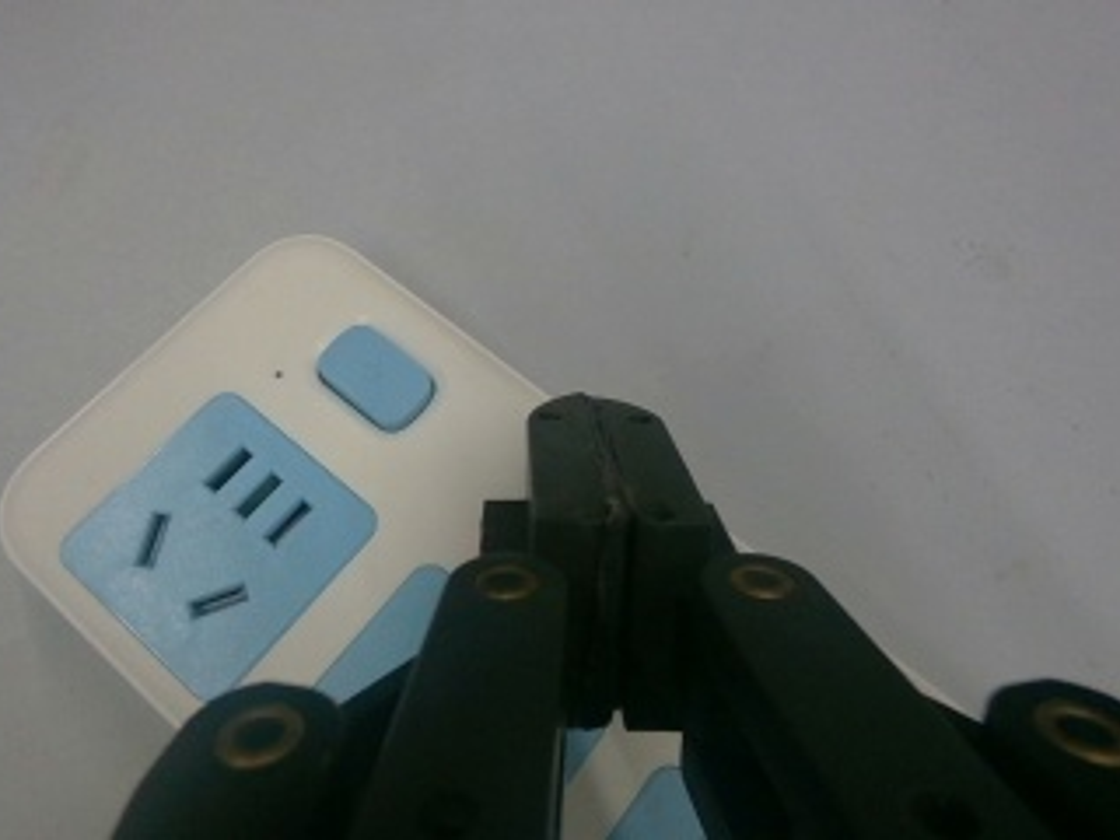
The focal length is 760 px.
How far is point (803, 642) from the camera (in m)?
0.063
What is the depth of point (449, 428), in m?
0.115
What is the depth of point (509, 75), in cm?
17.8
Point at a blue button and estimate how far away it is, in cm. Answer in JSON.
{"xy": [376, 376], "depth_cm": 11.7}
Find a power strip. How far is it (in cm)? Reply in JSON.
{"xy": [239, 516], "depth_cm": 11.0}
